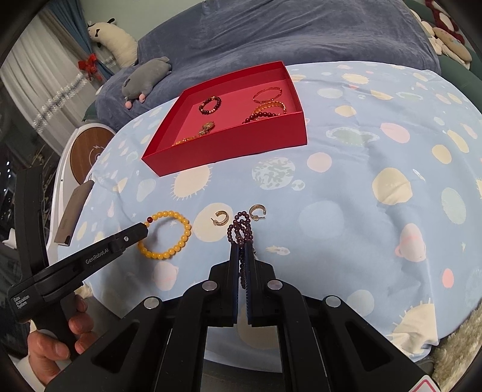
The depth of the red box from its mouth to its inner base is 4.6 cm.
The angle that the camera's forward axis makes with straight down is 40°.
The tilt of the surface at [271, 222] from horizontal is 0°.
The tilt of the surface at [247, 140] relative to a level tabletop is 88°.
